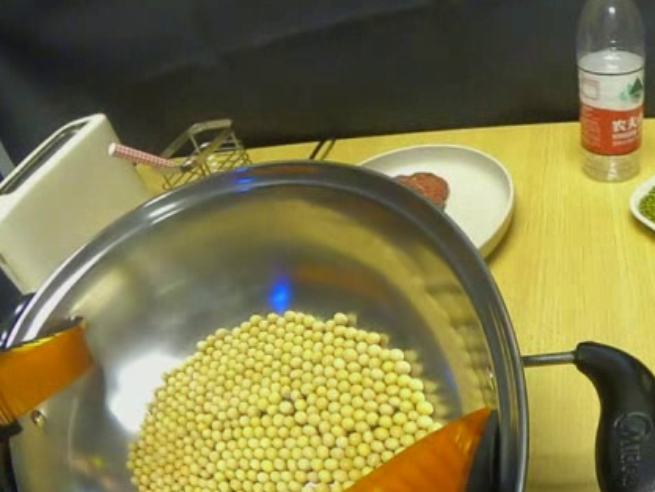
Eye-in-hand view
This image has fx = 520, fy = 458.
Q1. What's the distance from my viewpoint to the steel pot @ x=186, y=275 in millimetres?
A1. Looks like 289 millimetres.

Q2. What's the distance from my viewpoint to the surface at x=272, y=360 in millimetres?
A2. Looks like 254 millimetres.

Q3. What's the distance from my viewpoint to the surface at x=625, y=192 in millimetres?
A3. Looks like 397 millimetres.

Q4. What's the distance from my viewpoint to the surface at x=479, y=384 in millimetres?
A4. Looks like 163 millimetres.

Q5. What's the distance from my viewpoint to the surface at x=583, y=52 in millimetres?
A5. Looks like 358 millimetres.

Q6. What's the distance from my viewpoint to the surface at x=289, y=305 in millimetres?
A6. Looks like 277 millimetres.

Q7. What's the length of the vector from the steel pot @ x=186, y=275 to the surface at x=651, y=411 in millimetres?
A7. About 250 millimetres apart.

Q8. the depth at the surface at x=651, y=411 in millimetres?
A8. It's about 98 millimetres away.

